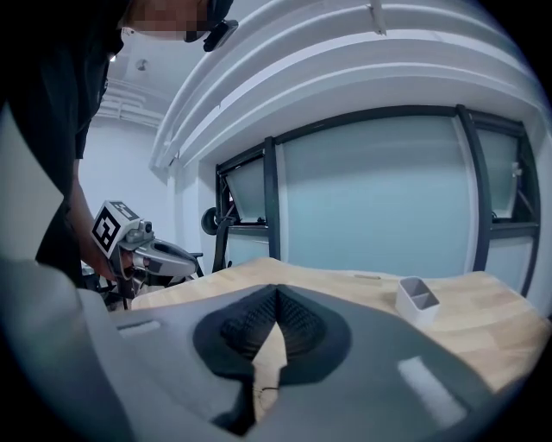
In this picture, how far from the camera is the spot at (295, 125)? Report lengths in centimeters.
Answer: I'd say 103.7 cm.
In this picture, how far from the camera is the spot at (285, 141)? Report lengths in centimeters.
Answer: I'd say 118.2 cm.
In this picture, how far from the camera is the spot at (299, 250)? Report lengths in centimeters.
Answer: I'd say 117.5 cm.
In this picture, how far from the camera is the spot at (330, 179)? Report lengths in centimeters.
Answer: I'd say 99.9 cm.
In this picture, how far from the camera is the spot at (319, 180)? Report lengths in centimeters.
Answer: I'd say 105.0 cm.
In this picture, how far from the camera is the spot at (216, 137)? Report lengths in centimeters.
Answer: I'd say 126.7 cm.
